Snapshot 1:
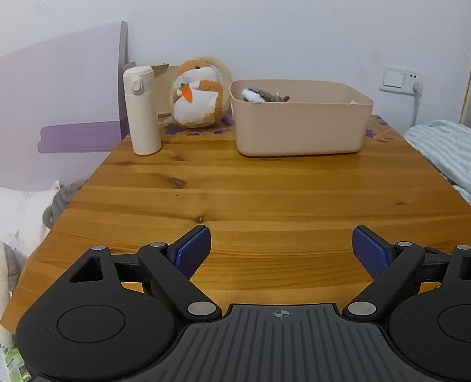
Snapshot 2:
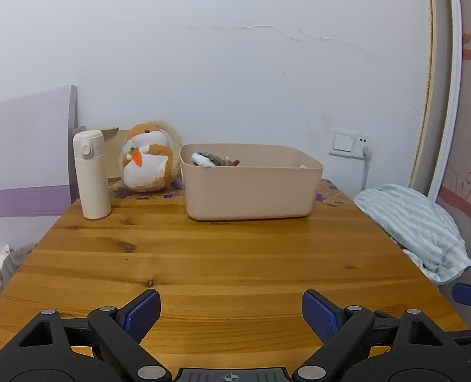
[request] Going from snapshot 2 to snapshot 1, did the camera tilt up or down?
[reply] down
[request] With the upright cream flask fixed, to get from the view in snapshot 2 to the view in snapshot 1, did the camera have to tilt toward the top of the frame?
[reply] no
